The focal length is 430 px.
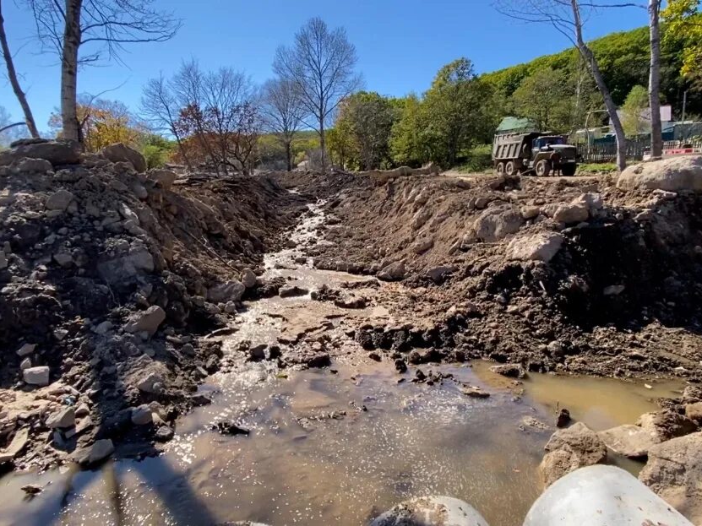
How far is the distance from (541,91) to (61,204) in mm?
30824

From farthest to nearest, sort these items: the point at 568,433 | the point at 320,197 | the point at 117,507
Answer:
the point at 320,197 > the point at 568,433 > the point at 117,507

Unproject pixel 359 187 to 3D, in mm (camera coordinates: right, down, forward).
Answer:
(302, -2950, 17073)

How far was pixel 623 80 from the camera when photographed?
4065 cm

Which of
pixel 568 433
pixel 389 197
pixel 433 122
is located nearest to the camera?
pixel 568 433

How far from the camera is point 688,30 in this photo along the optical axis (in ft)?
35.4

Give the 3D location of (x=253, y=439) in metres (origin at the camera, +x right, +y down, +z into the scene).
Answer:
(-0.85, 1.54, 3.75)

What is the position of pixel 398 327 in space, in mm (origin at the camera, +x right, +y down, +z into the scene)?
(617, 851, 5820)

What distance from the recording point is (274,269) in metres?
9.01

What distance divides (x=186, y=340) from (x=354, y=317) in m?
2.40

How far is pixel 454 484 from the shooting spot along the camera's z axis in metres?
3.33

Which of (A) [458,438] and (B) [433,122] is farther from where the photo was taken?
(B) [433,122]

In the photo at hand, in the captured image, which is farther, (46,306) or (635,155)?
(635,155)

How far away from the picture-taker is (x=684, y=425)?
12.4 ft

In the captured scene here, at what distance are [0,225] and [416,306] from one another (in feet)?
18.8

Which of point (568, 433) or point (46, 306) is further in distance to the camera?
point (46, 306)

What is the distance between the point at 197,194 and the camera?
10381 mm

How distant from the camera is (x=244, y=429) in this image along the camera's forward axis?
12.6 ft

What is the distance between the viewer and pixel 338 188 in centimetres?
1947

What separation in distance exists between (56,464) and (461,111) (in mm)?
29250

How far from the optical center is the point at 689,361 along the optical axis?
5.07 meters

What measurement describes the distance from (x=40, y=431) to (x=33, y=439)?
8cm

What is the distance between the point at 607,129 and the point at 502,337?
35594 millimetres
